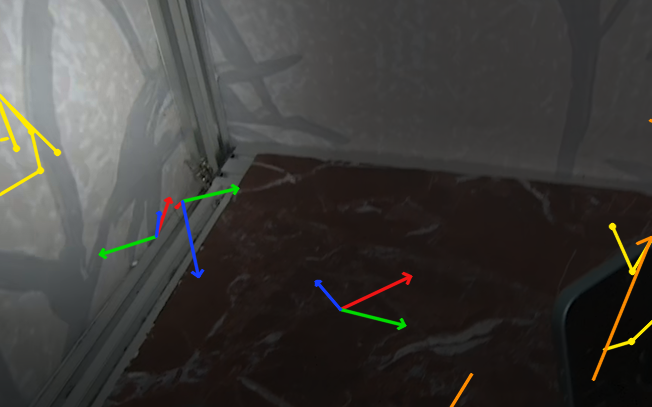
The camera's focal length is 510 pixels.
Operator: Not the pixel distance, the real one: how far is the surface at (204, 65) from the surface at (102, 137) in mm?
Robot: 116 millimeters
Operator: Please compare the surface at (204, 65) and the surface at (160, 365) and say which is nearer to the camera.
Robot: the surface at (160, 365)
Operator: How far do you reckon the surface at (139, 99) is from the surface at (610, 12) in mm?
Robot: 439 millimeters
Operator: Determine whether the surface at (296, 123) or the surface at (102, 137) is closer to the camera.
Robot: the surface at (102, 137)
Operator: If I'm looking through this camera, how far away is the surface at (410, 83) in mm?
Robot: 518 millimeters
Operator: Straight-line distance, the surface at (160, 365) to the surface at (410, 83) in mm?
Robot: 309 millimeters
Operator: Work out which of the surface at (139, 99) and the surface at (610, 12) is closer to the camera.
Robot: the surface at (610, 12)
